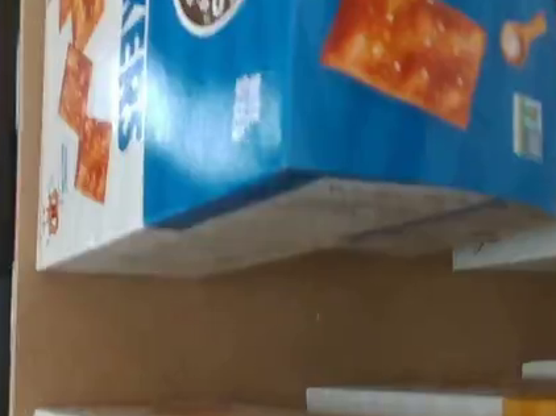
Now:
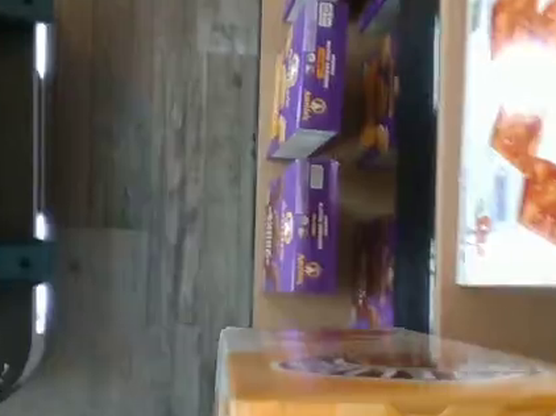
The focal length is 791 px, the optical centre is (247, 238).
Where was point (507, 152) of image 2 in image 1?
[68, 117]
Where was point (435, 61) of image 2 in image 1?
[19, 36]
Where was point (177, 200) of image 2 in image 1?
out of view
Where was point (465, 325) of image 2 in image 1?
[47, 314]
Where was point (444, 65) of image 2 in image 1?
[24, 38]
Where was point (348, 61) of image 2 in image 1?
hidden
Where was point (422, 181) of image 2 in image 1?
[8, 164]
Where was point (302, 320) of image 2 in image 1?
out of view
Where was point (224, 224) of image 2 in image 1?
out of view
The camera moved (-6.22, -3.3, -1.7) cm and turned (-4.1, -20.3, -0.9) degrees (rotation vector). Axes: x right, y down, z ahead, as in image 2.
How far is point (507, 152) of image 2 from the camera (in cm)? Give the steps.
Match in image 1: (68, 117)
Lens distortion: small
Without the rotation = (68, 117) rotated by (4.1, 20.3, 0.9) degrees = (354, 60)
Shift in x = 354 − 507 = -153 px
Pixels from centre = 354 − 247 = 107 px
Depth = (focal length × move right − pixels from centre × move ahead) ÷ shift = (791 × (-6.22) − 107 × (-1.7)) ÷ (-153) = (-4920.02 − (-181.9)) ÷ (-153) = -4738.12 ÷ (-153) = 31.0 cm
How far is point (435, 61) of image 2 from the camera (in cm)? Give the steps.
Match in image 1: (19, 36)
Lens distortion: small
Without the rotation = (19, 36) rotated by (4.1, 20.3, 0.9) degrees = (307, -19)
Shift in x = 307 − 435 = -128 px
Pixels from centre = 307 − 247 = 60 px
Depth = (focal length × move right − pixels from centre × move ahead) ÷ shift = (791 × (-6.22) − 60 × (-1.7)) ÷ (-128) = (-4920.02 − (-102)) ÷ (-128) = -4818.02 ÷ (-128) = 37.6 cm
